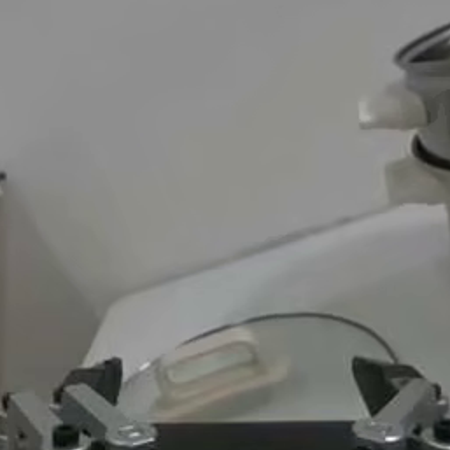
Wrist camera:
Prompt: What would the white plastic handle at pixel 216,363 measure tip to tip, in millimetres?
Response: 83

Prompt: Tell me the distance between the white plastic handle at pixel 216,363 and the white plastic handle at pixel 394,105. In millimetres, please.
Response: 234

